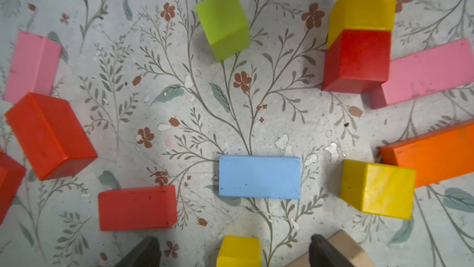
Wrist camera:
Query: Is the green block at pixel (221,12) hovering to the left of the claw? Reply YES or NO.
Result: YES
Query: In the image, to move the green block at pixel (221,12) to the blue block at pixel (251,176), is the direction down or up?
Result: down
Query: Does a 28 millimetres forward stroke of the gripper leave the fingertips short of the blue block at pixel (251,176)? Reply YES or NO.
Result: YES
